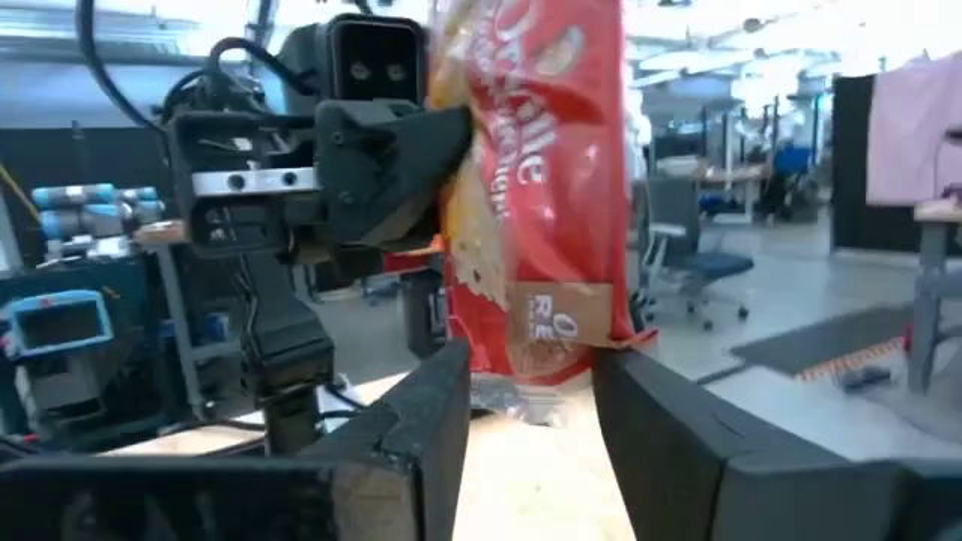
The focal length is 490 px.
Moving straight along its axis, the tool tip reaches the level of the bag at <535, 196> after 0.01 metres.
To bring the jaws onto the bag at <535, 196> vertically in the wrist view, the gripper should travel 0.03 metres up.
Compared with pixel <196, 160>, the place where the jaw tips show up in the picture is lower.
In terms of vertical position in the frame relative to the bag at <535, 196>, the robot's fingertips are further down.
